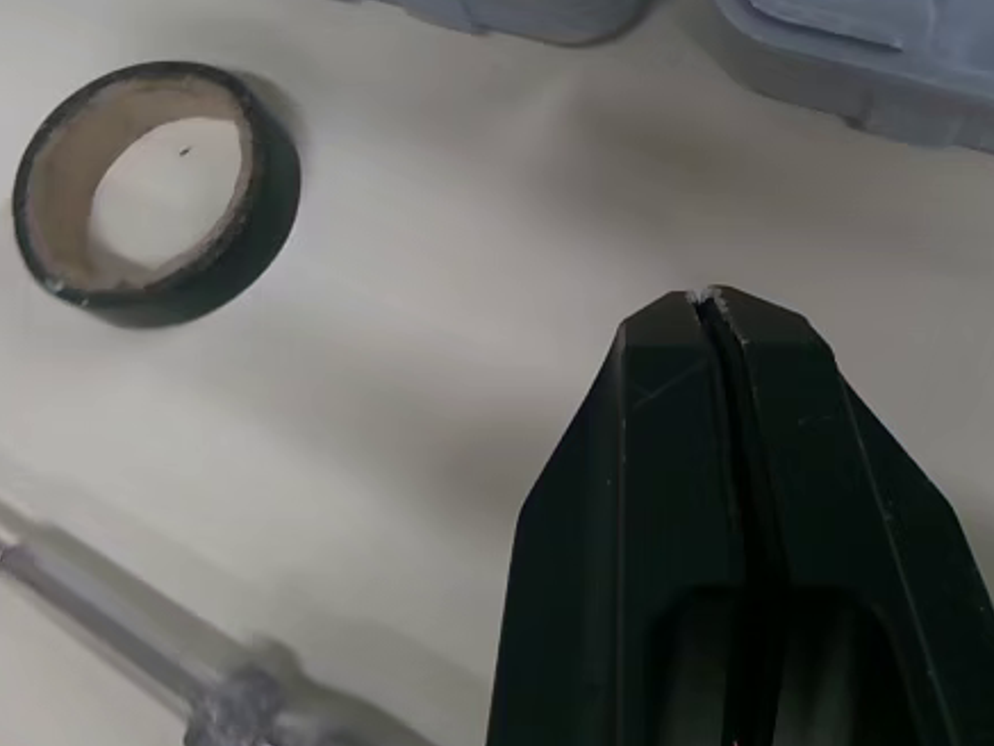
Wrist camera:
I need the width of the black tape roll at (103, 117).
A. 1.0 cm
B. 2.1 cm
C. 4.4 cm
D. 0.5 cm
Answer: C.
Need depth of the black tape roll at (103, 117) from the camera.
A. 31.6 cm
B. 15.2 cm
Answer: B.
